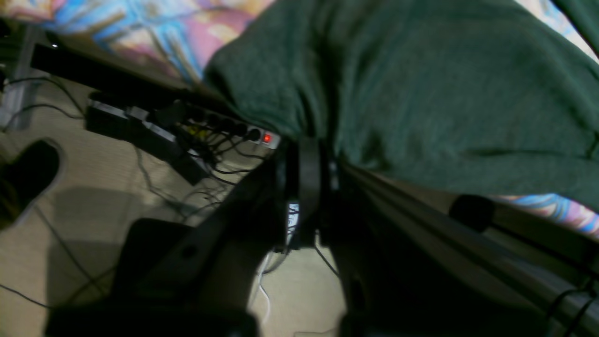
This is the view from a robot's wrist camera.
In this image, the depth of pixel <131, 170> is roughly seventy-seven centimetres.
In this image, the depth of pixel <149, 138> is roughly seventy-one centimetres.
In this image, the depth of pixel <161, 172> is roughly eighty centimetres.
In this image, the depth of pixel <258, 159> is roughly eighty-five centimetres.
In this image, the depth of pixel <261, 307> is roughly one hundred one centimetres.
